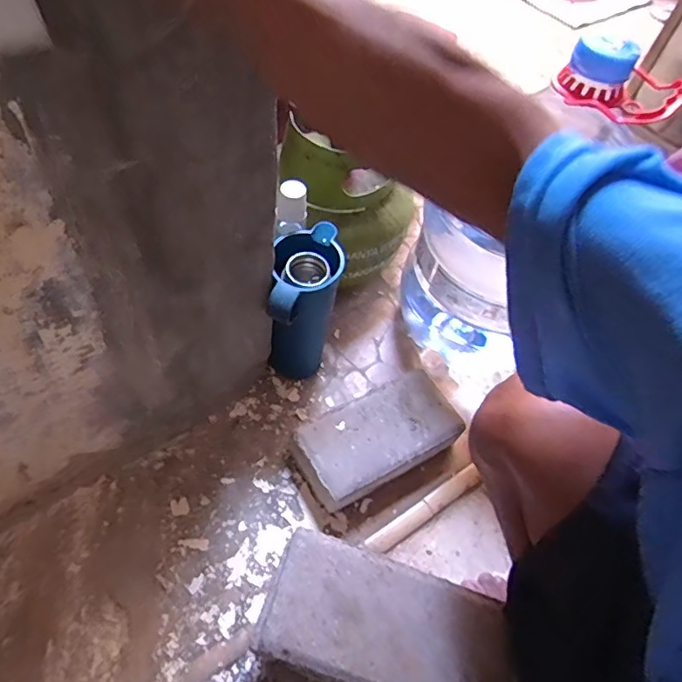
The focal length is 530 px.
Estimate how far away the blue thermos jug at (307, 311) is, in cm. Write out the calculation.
Opposite edges: (318, 222), (300, 380)
Real size ≈ 21.4 cm
Size in pixels = √((318 - 300)² + (380 - 222)²) = 159 px
Depth = focal length × real size / size in pixels = 530 × 21.4 / 159 = 71.3 cm
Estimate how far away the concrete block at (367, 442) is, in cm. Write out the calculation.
Opposite edges: (303, 477), (446, 399)
Real size ≈ 21.6 cm
Size in pixels = √((446 - 303)² + (477 - 399)²) = 163 px
Depth = focal length × real size / size in pixels = 530 × 21.6 / 163 = 70.2 cm
